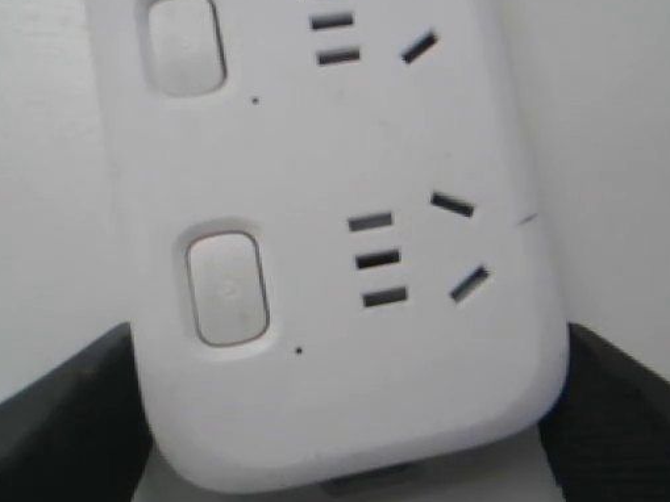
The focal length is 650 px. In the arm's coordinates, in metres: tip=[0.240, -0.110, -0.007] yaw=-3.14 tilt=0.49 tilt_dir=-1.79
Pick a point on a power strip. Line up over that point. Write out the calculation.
Power strip: at (346, 313)
Where the gripper would land: (355, 398)
Gap right in the picture: about -0.004 m
Gap up in the picture: about 0.015 m
Picture right, in the arm's axes = (cos(yaw), sin(yaw)) = (cos(-3.14), sin(-3.14)) = (-1.000, -0.002)
Picture up, in the arm's axes = (-sin(yaw), cos(yaw)) = (0.002, -1.000)
Move = gap right * picture right + gap up * picture up = -0.004 * (-1.000, -0.002) + 0.015 * (0.002, -1.000) = (0.004, -0.015) m
Target = tip + move = (0.240, -0.110) + (0.004, -0.015) = (0.244, -0.125) m
Distance to move = sqrt(0.004^2 + (-0.015)^2) = 0.016 m
Lined up already (within 0.02 m)? 0.016 < 0.02, so yes
